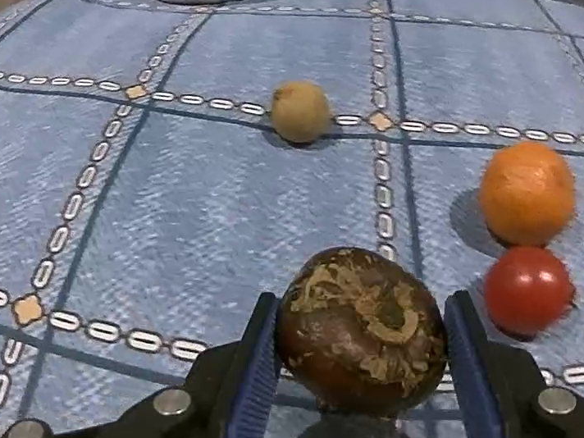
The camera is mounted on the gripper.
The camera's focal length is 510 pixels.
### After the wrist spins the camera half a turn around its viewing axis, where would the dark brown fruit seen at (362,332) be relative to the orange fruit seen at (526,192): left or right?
right

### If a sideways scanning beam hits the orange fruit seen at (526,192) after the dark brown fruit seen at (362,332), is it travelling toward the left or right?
right

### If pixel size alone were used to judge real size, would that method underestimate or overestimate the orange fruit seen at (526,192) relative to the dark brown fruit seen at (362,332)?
underestimate

